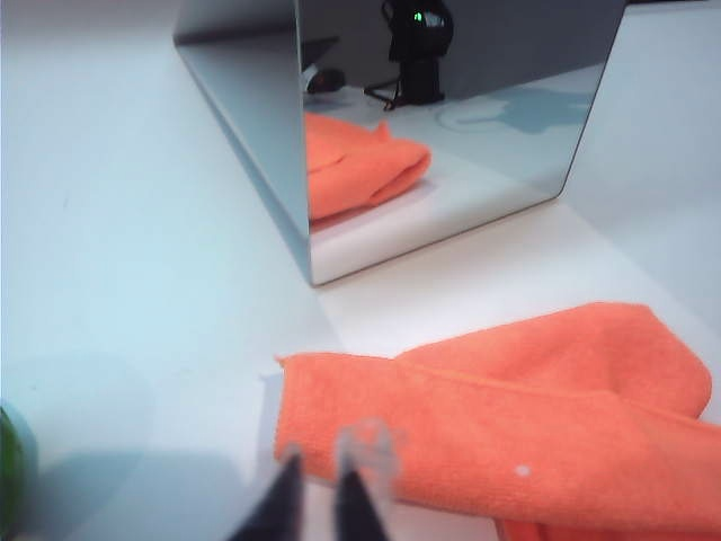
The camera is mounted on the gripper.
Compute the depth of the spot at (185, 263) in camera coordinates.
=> 27.6 cm
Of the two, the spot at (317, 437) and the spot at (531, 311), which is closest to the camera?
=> the spot at (317, 437)
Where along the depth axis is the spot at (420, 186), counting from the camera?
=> 27.2 cm
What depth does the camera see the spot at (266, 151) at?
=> 27.3 cm
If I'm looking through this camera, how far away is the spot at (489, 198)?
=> 31.5 cm
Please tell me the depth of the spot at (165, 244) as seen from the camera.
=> 28.0 cm
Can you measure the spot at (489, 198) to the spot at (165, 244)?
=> 19.1 cm
